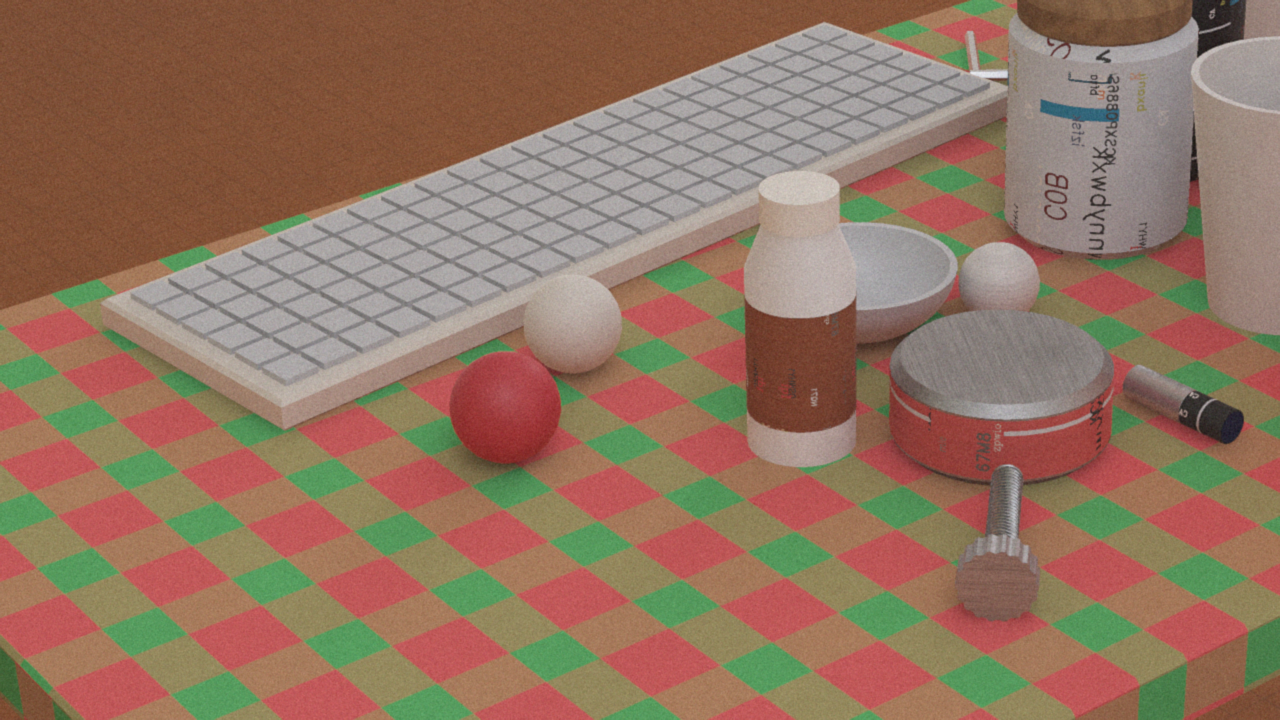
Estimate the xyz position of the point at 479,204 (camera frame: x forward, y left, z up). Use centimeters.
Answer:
(128.3, 7.1, 6.9)

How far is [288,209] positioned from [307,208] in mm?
18

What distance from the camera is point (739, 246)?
50.18 inches

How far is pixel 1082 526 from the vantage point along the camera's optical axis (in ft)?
3.469

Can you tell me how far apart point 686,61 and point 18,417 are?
78.83 inches

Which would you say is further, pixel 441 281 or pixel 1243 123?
pixel 441 281

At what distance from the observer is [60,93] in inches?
121.79

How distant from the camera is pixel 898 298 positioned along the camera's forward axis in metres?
1.215

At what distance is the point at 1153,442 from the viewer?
1.109 m

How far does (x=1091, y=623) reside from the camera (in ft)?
3.284

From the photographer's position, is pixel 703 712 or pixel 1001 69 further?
pixel 1001 69

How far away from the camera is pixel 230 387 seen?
1.160 meters

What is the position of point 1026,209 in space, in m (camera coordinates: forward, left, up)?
(1.252, -0.167, 0.065)

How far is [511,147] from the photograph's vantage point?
1.339m

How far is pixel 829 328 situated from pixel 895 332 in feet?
0.330

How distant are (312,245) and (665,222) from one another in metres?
0.154

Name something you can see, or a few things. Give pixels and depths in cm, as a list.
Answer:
- ball (505, 407): 108.7 cm
- hex key (976, 63): 143.7 cm

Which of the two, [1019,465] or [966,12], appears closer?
[1019,465]
